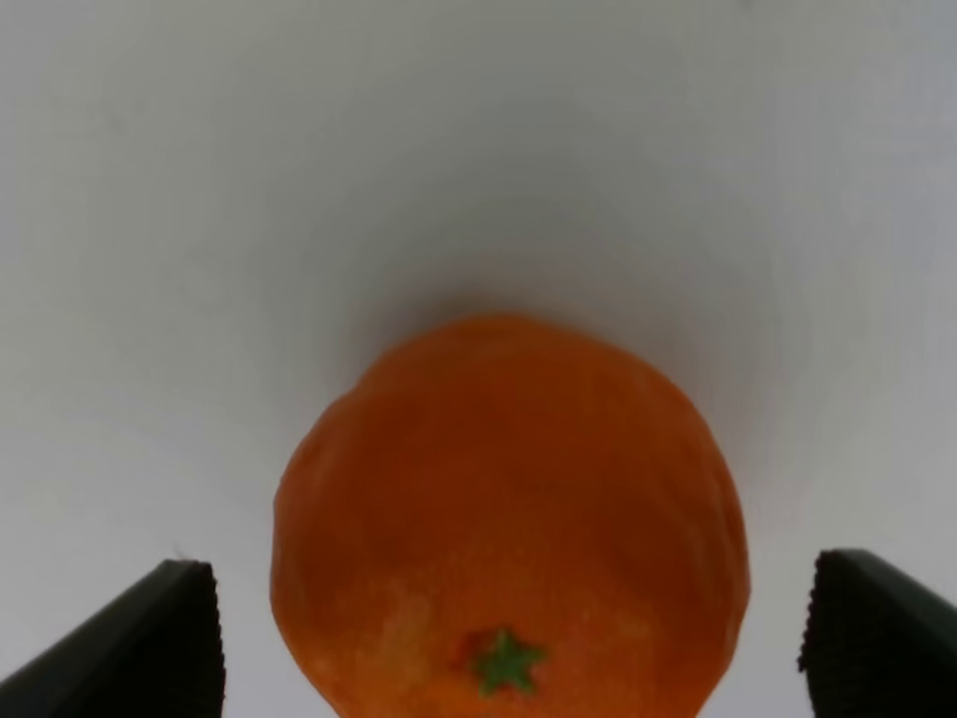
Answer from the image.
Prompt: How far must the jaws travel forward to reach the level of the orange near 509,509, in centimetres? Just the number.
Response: 0.5

